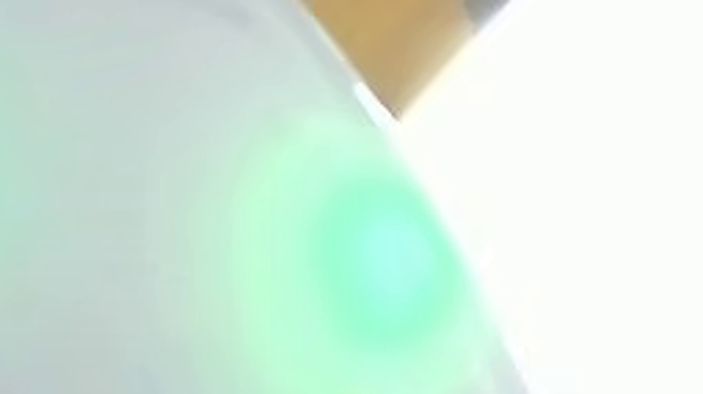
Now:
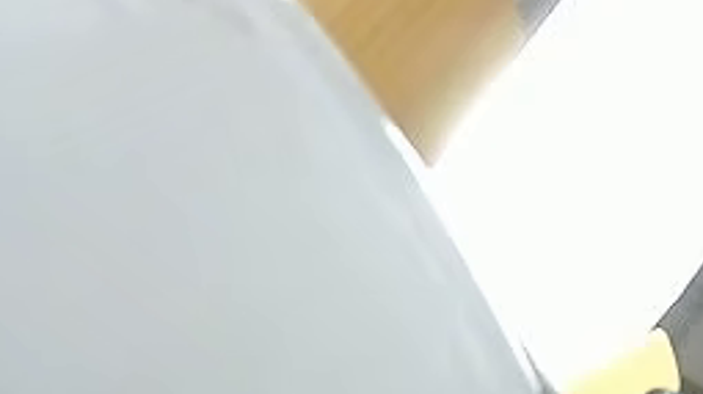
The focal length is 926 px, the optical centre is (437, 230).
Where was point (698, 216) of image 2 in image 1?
out of view
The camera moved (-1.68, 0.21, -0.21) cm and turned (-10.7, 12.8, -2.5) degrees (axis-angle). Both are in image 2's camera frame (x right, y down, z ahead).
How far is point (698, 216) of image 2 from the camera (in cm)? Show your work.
Same point in image 1: out of view, so can't triangulate
Estimated depth: about 73.7 cm
